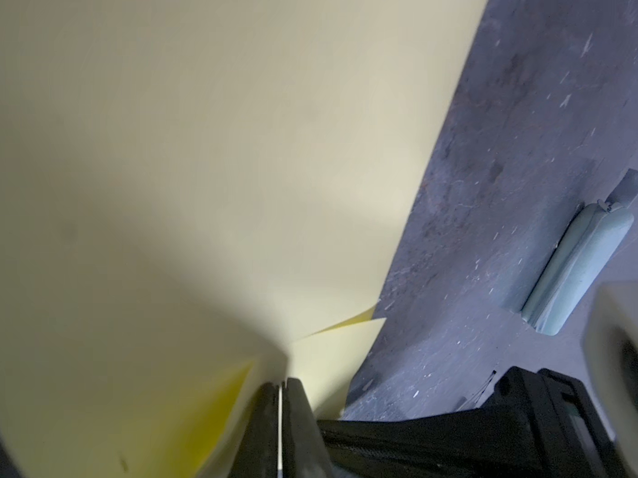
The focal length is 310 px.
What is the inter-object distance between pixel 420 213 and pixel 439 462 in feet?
0.28

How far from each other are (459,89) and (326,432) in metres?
0.12

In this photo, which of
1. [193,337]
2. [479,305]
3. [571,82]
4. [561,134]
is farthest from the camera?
[479,305]

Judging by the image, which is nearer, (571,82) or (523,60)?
(523,60)

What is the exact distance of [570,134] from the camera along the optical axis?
0.21 meters

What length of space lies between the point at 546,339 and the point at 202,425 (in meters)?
0.73

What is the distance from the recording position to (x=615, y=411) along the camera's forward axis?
0.286ft

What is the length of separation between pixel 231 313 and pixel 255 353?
0.02 m

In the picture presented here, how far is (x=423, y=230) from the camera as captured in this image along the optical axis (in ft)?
0.40

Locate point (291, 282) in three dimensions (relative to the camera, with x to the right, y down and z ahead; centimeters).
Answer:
(-0.7, 1.0, 7.8)

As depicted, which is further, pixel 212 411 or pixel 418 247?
pixel 418 247

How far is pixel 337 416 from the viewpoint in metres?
0.15

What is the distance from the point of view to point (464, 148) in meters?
0.11

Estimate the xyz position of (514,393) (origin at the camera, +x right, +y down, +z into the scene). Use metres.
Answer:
(0.078, 0.058, 0.137)

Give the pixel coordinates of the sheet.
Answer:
(153, 181)

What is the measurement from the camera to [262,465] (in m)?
0.06

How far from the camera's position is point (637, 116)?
0.38 meters

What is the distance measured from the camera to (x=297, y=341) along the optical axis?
0.301ft
